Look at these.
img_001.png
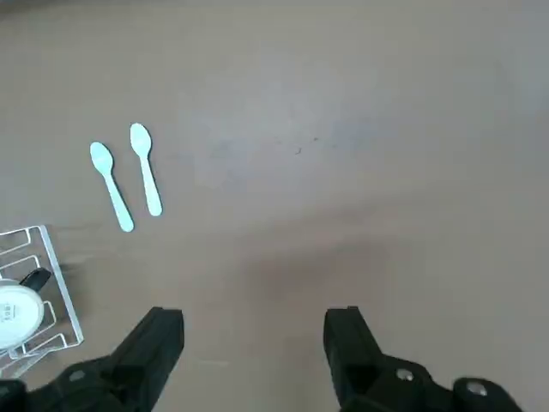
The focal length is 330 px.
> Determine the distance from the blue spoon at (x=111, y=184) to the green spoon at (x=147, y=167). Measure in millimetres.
70 millimetres
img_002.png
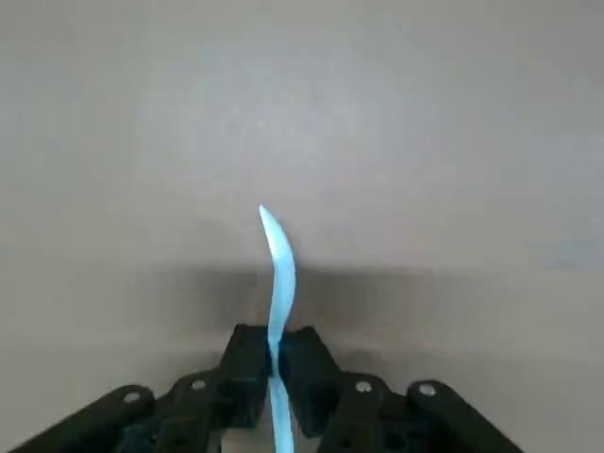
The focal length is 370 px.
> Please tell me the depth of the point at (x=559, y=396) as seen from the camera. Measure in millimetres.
170 millimetres
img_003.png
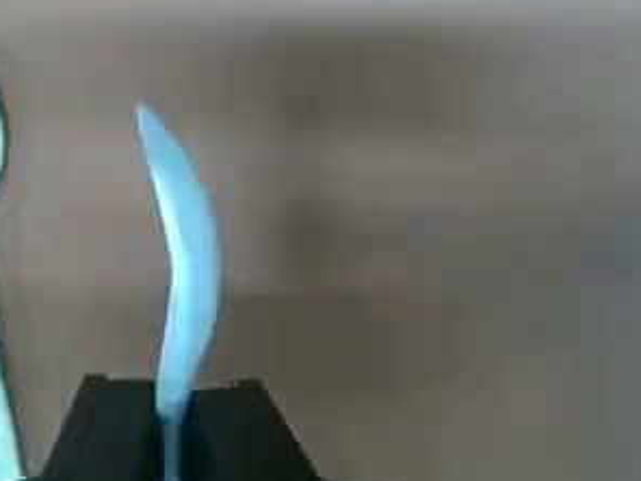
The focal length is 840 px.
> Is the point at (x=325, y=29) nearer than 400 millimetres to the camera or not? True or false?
True
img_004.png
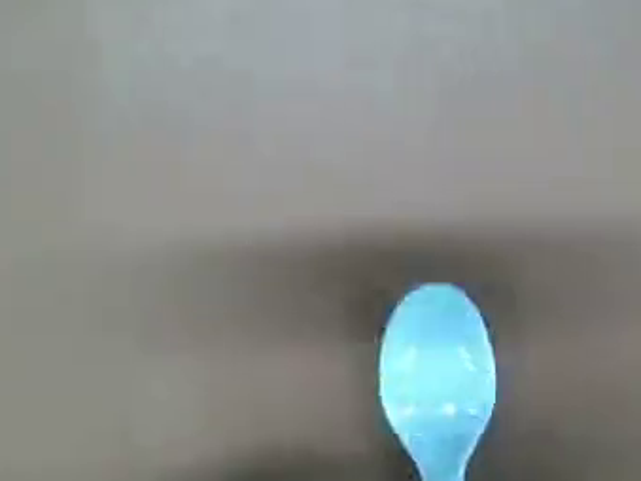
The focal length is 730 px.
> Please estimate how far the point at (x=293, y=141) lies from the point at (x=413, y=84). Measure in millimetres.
35 millimetres
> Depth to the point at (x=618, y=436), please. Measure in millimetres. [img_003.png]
251 millimetres
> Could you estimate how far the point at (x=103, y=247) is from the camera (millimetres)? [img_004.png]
213 millimetres
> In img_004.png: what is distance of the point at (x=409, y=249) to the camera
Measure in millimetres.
203 millimetres
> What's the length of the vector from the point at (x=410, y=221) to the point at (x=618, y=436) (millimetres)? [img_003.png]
85 millimetres
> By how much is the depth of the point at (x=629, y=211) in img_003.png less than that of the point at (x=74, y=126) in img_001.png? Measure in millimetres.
325 millimetres
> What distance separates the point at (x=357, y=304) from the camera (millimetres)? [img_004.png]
207 millimetres
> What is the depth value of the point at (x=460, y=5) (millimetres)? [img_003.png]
219 millimetres
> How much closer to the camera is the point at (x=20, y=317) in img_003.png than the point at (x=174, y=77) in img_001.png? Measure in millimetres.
291 millimetres
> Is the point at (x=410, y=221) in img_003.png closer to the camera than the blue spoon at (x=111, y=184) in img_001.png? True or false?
True
